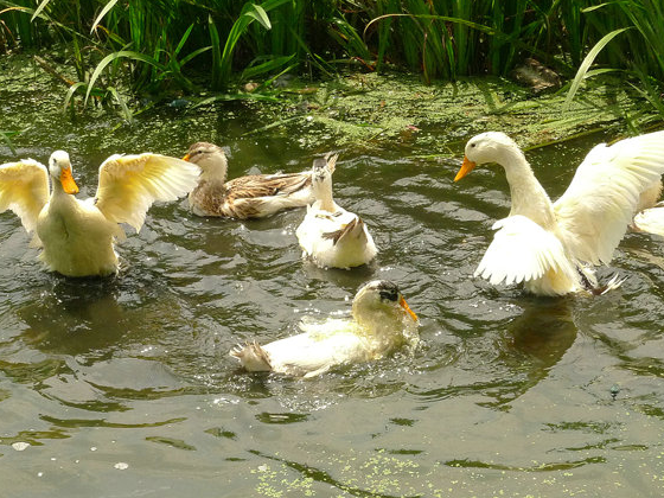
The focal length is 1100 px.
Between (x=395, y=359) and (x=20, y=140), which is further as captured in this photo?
(x=20, y=140)

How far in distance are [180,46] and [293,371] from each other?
3.43 meters

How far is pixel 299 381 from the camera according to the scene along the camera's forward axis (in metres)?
4.83

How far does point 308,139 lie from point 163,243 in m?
1.51

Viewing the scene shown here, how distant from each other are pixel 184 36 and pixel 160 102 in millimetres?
648

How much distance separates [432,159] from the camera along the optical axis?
705 cm

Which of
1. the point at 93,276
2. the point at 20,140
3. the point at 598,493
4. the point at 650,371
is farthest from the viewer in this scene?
the point at 20,140

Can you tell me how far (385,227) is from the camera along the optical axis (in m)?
6.39

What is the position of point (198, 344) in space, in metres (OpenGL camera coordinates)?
(-0.63, -0.45, -5.19)

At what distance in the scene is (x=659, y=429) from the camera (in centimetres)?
424

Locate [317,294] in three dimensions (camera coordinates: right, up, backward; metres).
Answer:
(-0.08, -0.24, -5.75)

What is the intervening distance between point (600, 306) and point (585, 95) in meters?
2.67

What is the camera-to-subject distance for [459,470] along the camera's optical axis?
404cm

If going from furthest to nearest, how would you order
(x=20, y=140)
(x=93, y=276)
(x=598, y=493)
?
1. (x=20, y=140)
2. (x=93, y=276)
3. (x=598, y=493)

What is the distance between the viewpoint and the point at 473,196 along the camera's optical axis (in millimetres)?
6693

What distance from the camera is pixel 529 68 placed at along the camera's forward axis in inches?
312

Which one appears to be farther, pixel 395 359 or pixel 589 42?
pixel 589 42

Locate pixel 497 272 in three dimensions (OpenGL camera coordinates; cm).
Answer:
(71, -10, -478)

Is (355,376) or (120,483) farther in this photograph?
(355,376)

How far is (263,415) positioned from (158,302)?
138 cm

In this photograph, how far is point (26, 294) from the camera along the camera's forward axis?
5.75 m

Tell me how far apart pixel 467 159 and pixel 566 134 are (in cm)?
133

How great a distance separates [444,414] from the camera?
444 cm
